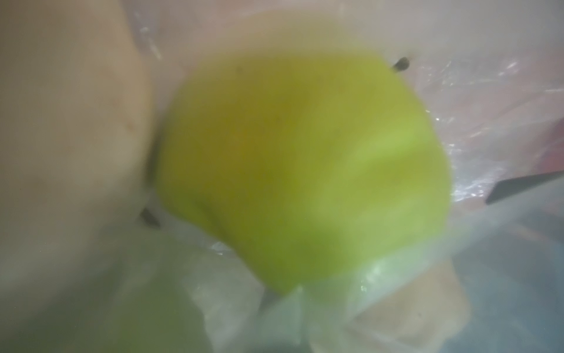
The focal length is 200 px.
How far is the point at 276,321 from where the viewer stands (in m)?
0.067

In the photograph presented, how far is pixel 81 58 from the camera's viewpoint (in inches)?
2.15

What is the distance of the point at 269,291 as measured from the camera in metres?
0.109

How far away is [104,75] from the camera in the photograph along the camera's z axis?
0.058 m

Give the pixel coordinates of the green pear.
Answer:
(305,171)

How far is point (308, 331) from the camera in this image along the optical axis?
0.107m
